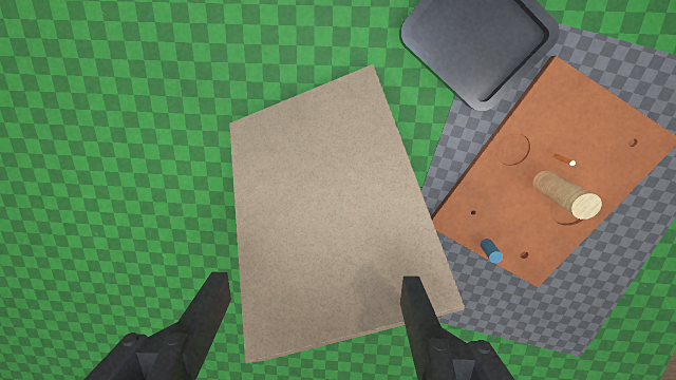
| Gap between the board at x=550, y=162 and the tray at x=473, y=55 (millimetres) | 11 |
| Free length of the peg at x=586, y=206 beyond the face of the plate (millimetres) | 68 |
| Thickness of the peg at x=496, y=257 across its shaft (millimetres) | 14 |
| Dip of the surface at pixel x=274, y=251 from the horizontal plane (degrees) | 46 |
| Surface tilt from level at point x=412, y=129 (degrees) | 0 |
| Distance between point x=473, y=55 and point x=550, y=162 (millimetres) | 137 |
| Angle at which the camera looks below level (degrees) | 70 |
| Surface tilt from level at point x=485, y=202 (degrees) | 0 |
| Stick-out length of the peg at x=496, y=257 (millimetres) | 28 |
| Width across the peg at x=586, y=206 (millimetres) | 24 |
